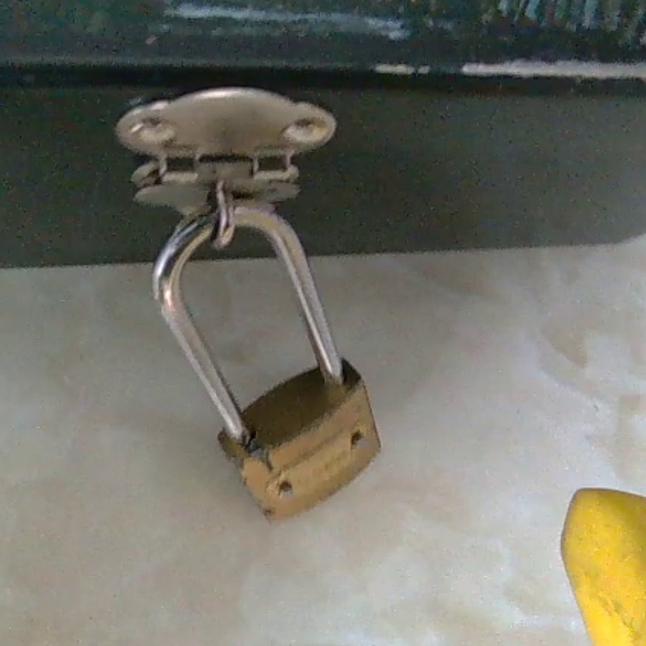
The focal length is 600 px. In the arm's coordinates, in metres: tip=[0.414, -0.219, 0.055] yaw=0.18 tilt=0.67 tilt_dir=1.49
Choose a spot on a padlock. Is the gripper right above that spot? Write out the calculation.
Padlock: at (305, 438)
Where the gripper would land: (253, 496)
Error right in the image: about 0.008 m
Error up in the image: about 0.011 m
Image right, in the arm's axes = (cos(yaw), sin(yaw)) = (cos(0.18), sin(0.18)) = (0.984, 0.179)
Image up, in the arm's axes = (-sin(yaw), cos(yaw)) = (-0.179, 0.984)
Move = error right * image right + error up * image up = 0.008 * (0.984, 0.179) + 0.011 * (-0.179, 0.984) = (0.006, 0.012) m
Goal = tip + move = (0.414, -0.219) + (0.006, 0.012) = (0.420, -0.207) m
Distance to move = sqrt(0.006^2 + 0.012^2) = 0.013 m
Lined up (within 0.02 m)? 0.013 < 0.02, so yes
